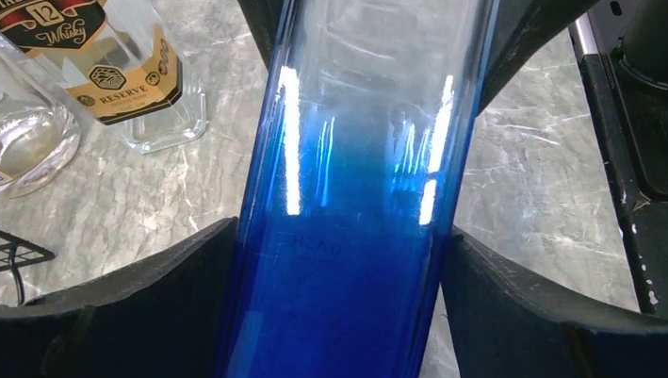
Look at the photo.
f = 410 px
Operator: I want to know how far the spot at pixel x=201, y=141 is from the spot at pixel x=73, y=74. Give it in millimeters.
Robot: 92 mm.
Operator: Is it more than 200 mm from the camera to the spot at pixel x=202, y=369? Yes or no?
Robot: No.
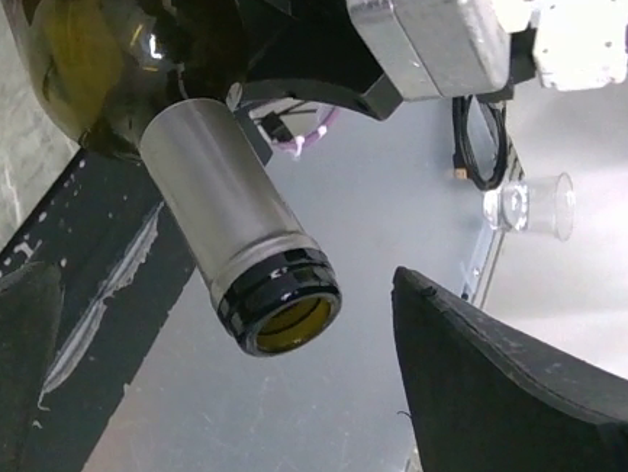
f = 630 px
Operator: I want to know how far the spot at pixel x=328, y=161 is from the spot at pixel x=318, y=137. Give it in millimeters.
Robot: 30 mm.
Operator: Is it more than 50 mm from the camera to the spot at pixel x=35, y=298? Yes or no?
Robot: Yes.
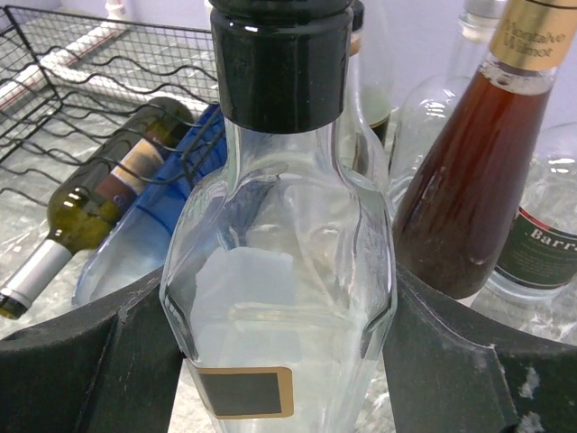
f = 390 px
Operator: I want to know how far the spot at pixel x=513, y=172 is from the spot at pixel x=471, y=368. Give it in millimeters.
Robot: 167 mm.
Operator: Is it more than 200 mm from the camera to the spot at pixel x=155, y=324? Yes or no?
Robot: No.
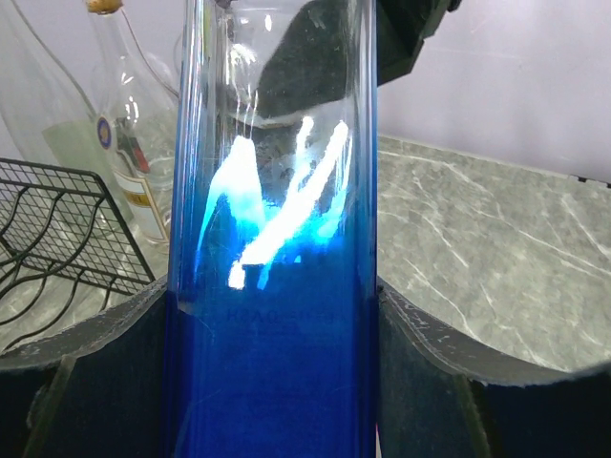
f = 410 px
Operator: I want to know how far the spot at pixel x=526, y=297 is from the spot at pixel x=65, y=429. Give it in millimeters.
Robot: 370 mm.
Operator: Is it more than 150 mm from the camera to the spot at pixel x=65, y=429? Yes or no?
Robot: No.
